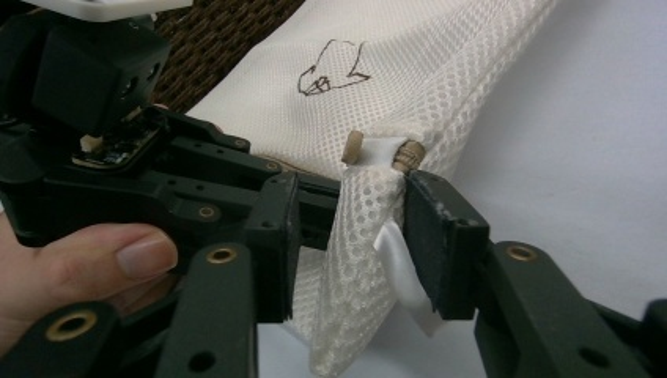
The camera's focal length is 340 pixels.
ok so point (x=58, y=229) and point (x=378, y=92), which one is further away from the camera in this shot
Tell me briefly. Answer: Point (x=378, y=92) sits farther back.
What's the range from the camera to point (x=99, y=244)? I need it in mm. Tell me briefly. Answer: The depth is 107 millimetres.
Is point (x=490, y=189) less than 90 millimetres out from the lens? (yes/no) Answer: no
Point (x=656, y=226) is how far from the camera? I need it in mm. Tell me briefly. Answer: Maybe 117 millimetres.
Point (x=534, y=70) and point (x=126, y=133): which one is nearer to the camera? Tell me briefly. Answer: Pretty sure it's point (x=126, y=133).
